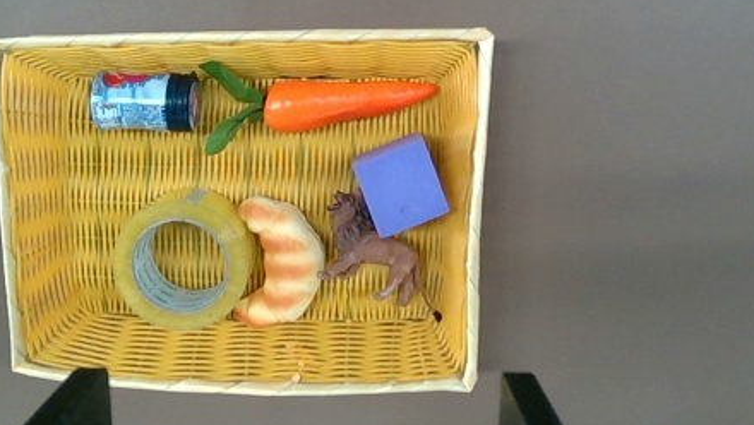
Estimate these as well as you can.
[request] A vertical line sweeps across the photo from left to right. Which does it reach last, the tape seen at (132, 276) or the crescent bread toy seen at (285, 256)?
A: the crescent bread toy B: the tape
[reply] A
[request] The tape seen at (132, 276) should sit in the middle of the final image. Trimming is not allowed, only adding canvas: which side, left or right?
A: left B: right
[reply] A
